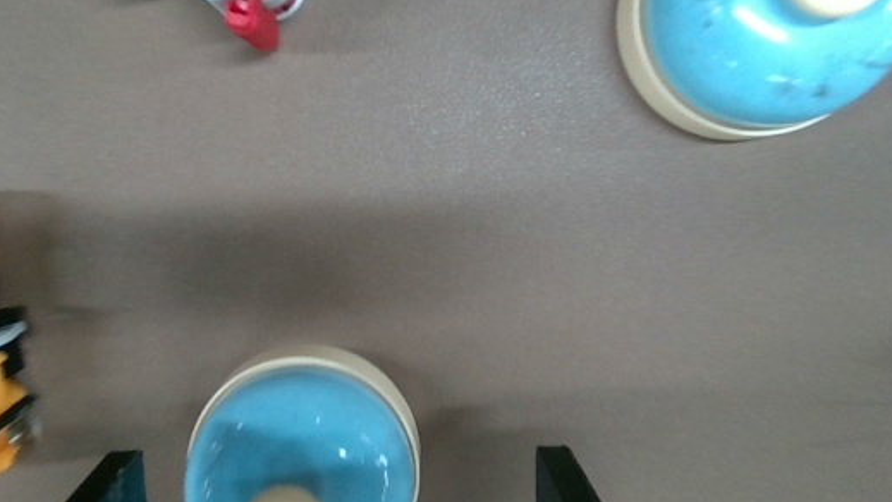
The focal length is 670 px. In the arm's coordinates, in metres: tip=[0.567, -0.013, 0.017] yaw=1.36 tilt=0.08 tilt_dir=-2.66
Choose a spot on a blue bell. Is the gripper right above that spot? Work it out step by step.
Blue bell: at (303, 497)
Going straight down, the gripper lands at: (339, 461)
Gap right in the picture ≈ -0.007 m
Gap up in the picture ≈ -0.004 m
Picture right, in the arm's axes = (cos(yaw), sin(yaw)) = (cos(1.36), sin(1.36)) = (0.209, 0.978)
Picture up, in the arm's axes = (-sin(yaw), cos(yaw)) = (-0.978, 0.209)
Move = gap right × picture right + gap up × picture up = -0.007 × (0.209, 0.978) + (-0.004) × (-0.978, 0.209) = (0.002, -0.008) m
New position = tip + move = (0.567, -0.013) + (0.002, -0.008) = (0.569, -0.021) m
Length of the move = √(0.002² + (-0.008)²) = 0.008 m
Lined up (within 0.02 m)? 0.008 < 0.02, so yes
